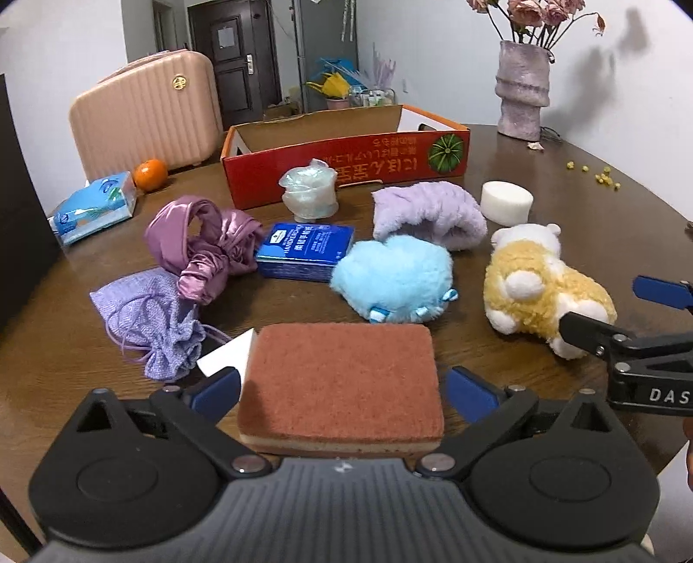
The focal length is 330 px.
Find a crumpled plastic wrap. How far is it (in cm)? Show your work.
Position in the image: (310, 191)
Opposite edges: (282, 200), (335, 184)
Size in pixels = sqrt((335 - 282)**2 + (200 - 184)**2) = 55 px
Real size ~ 5.6 cm
Depth = focal length * real size / size in pixels = 330 * 5.6 / 55 = 33.6 cm
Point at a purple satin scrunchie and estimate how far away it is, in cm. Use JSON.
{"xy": [199, 243], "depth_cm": 22.9}
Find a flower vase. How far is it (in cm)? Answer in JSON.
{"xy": [522, 93], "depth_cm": 53.9}
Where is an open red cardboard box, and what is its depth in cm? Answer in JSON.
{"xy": [347, 156], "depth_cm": 36.7}
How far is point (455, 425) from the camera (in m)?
0.162
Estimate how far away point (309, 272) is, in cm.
25.7
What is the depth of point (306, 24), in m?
2.174
